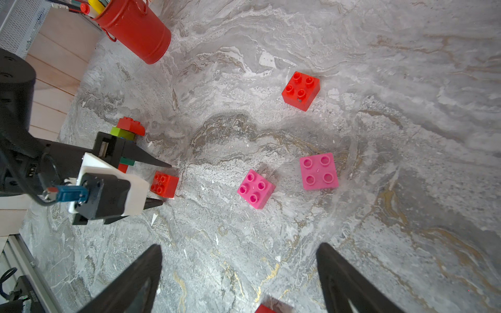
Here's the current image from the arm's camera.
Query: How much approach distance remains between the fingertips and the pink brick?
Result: 0.10 m.
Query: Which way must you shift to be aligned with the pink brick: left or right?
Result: Right.
